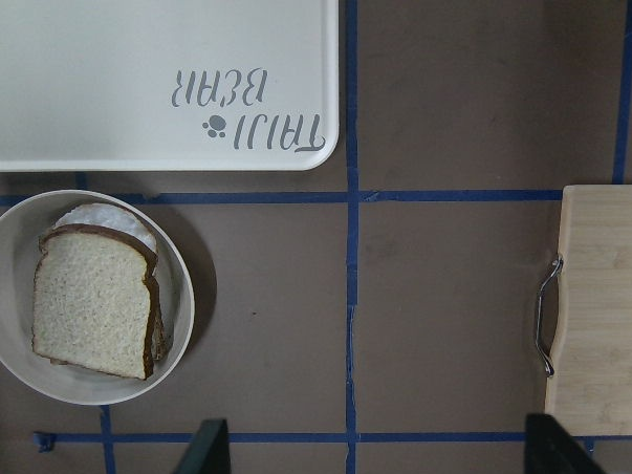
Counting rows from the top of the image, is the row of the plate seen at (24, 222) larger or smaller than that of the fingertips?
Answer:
smaller
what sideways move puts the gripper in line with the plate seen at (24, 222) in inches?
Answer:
left 11 inches
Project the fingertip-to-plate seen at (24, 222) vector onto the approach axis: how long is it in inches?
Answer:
approximately 11 inches
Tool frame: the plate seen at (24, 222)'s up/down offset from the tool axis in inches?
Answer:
up 2 inches
